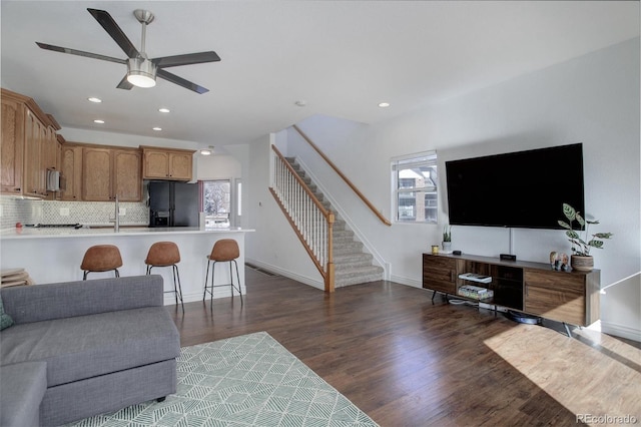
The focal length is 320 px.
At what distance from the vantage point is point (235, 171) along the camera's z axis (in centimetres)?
903

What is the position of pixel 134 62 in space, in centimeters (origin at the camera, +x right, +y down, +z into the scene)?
(-135, -110, 234)

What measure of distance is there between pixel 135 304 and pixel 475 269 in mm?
3616

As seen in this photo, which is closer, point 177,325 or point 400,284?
point 177,325

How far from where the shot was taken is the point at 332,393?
2135 mm

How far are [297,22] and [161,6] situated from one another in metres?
1.00

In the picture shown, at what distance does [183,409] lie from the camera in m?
1.96

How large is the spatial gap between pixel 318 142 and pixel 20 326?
5871mm

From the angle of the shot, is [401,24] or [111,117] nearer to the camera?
[401,24]

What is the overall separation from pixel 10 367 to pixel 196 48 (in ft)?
8.77

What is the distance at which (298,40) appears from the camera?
2812 millimetres

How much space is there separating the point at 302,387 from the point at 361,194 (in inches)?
163

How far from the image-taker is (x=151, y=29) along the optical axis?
103 inches

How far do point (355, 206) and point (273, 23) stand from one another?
4016 mm

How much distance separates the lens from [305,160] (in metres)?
7.54

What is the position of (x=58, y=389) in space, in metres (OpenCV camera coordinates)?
(-1.39, 0.93, 1.71)

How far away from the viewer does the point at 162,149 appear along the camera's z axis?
6.19 metres

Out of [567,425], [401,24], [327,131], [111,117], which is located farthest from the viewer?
[327,131]

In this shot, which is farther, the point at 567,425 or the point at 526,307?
the point at 526,307

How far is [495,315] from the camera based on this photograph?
3.69m

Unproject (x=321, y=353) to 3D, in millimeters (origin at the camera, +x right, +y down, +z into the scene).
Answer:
(4, 1191, 2740)

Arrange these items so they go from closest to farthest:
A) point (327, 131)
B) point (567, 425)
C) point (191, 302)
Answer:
point (567, 425)
point (191, 302)
point (327, 131)

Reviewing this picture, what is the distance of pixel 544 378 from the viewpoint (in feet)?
7.64
